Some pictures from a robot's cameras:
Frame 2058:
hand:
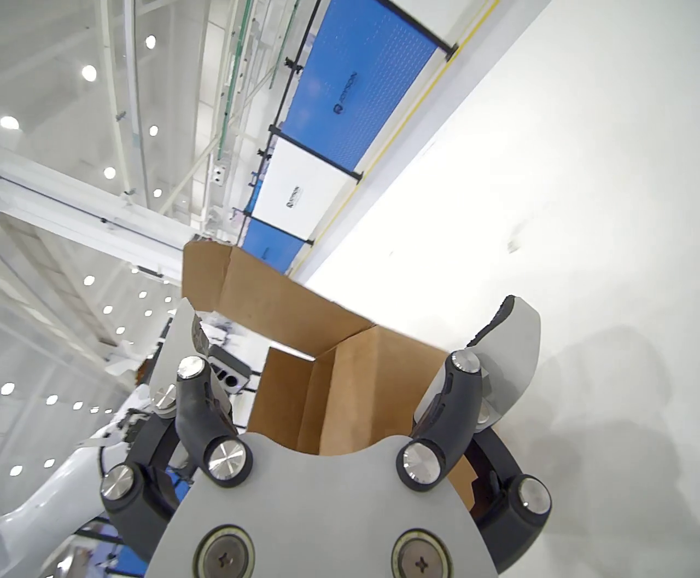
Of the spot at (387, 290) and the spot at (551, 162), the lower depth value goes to the spot at (551, 162).
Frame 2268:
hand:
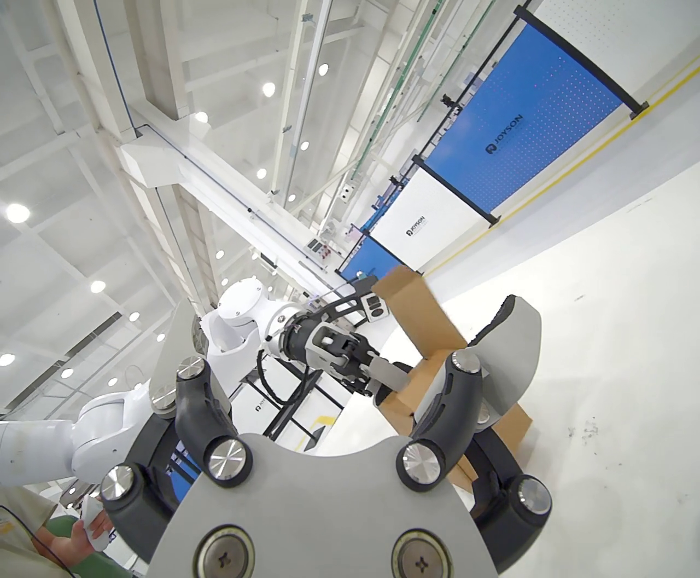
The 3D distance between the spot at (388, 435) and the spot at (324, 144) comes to five hundred eighty centimetres.
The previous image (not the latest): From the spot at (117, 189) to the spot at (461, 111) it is five hundred seventeen centimetres.
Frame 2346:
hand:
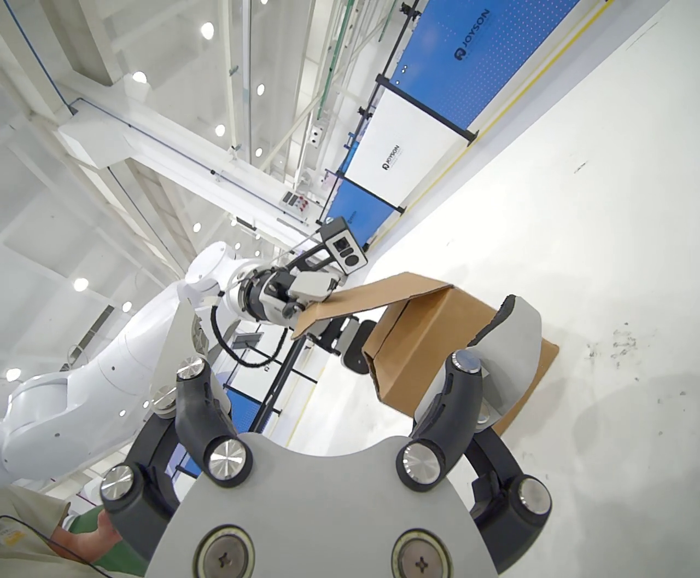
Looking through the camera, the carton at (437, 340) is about fifteen centimetres away.
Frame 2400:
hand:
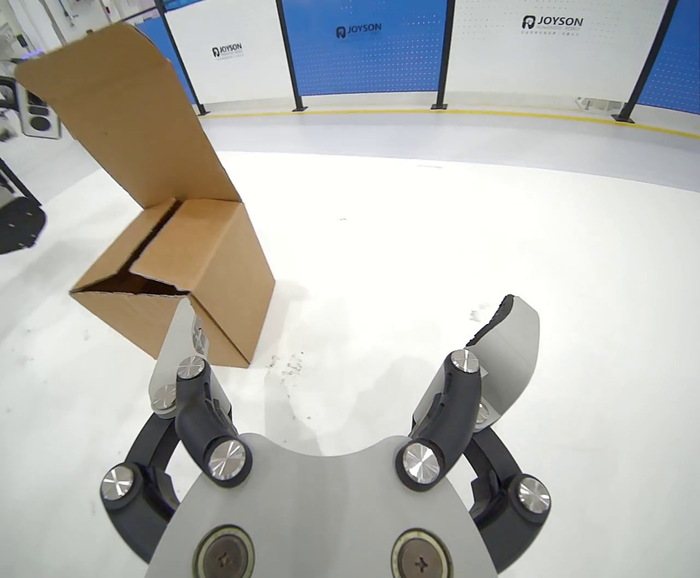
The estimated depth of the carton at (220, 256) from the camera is fourteen centimetres.
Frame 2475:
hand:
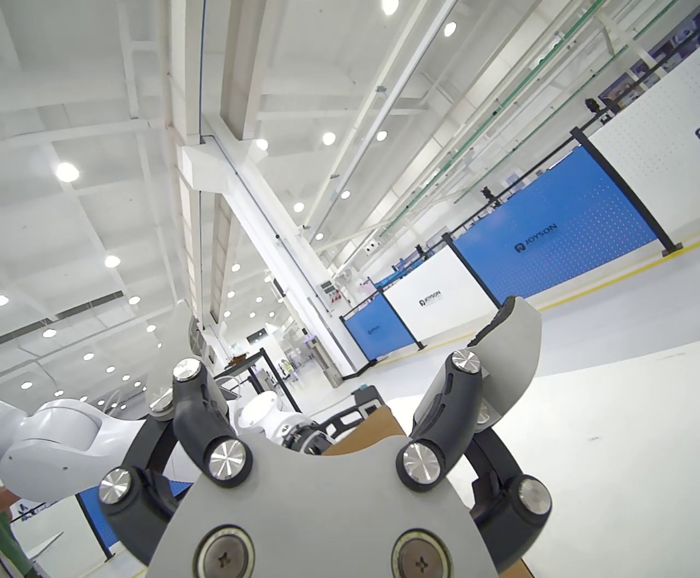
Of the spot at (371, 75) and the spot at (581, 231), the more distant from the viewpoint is the spot at (371, 75).
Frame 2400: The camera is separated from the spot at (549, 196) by twenty-six centimetres.
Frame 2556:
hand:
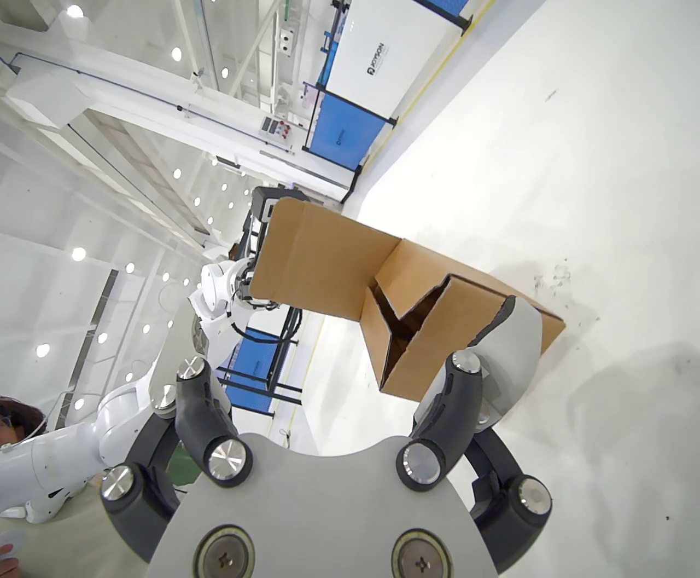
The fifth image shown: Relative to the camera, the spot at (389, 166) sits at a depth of five hundred twenty-three centimetres.
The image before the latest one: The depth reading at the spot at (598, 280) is two hundred ten centimetres.
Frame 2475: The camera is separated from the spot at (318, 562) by four centimetres.
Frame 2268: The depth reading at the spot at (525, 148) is two hundred twenty-seven centimetres.
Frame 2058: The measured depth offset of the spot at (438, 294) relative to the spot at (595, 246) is ten centimetres.
